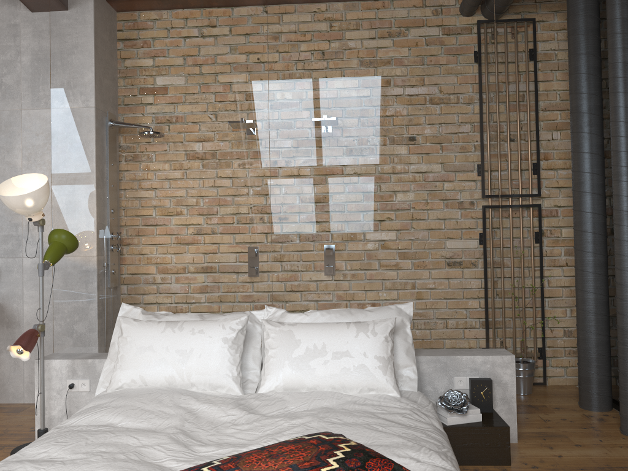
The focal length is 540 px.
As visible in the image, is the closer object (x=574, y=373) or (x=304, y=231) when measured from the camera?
(x=304, y=231)

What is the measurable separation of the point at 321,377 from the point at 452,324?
103cm

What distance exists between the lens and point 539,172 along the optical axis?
4258 mm

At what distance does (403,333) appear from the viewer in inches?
119

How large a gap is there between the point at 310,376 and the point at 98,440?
3.37ft

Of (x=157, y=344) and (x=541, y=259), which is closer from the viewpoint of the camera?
(x=157, y=344)

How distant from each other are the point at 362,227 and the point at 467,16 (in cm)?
145

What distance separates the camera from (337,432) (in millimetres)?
2073

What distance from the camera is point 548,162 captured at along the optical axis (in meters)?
4.34

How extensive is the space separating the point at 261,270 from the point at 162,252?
2.10 feet

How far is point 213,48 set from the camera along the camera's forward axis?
344cm

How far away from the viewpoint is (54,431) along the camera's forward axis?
232 cm

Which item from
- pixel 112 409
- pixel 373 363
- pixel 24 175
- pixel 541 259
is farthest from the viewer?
pixel 541 259

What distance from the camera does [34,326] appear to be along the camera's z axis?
10.0 feet

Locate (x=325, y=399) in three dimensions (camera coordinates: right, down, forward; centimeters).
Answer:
(6, 78, 259)

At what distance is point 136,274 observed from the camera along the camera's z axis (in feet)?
11.3

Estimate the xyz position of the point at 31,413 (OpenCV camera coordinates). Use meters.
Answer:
(-2.00, 1.26, 3.86)

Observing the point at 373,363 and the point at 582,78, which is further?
the point at 582,78

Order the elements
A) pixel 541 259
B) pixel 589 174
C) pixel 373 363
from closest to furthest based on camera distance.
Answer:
pixel 373 363 → pixel 589 174 → pixel 541 259

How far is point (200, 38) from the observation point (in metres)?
3.45

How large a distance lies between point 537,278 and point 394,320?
1.87 m

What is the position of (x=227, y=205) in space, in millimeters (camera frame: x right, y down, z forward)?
(-545, -191, 3415)

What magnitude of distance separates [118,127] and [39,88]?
1181 millimetres
